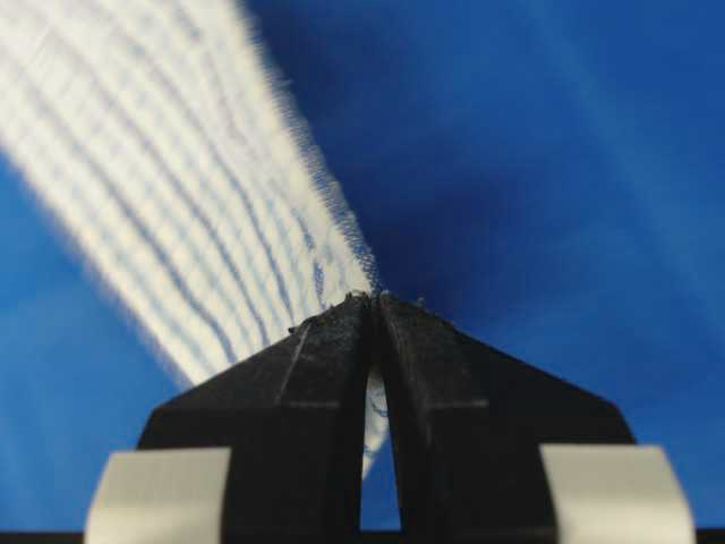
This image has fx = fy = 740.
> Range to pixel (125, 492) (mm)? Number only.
73
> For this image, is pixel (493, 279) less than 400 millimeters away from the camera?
yep
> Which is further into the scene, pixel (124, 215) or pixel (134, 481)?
pixel (124, 215)
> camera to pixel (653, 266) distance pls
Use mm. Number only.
283
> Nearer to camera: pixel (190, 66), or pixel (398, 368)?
pixel (398, 368)
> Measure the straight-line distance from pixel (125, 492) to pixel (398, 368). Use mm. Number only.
53
